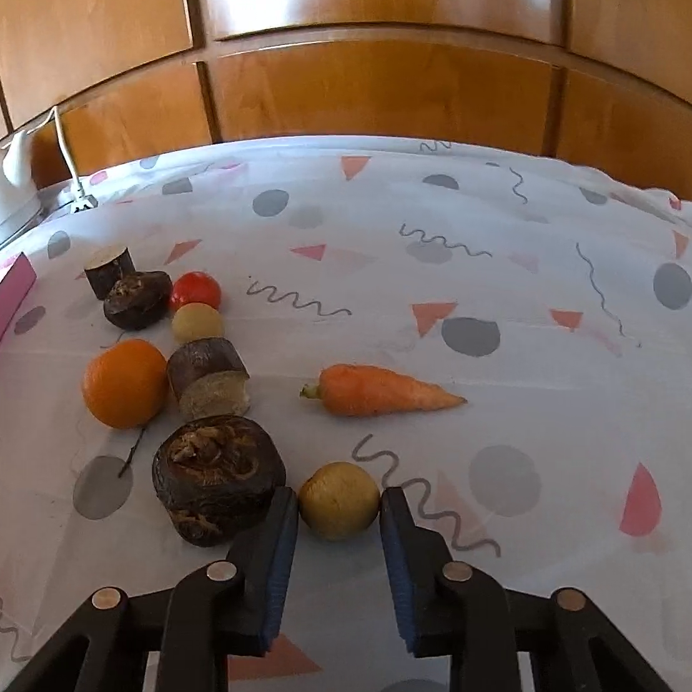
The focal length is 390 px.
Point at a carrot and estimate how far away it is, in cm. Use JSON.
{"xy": [347, 390], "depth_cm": 14.8}
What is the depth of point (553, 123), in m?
0.291
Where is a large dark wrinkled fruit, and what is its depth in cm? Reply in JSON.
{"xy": [219, 471], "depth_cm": 11.8}
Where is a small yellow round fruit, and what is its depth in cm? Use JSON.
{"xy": [340, 499], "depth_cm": 11.4}
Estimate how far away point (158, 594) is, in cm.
7.1
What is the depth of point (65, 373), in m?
0.183
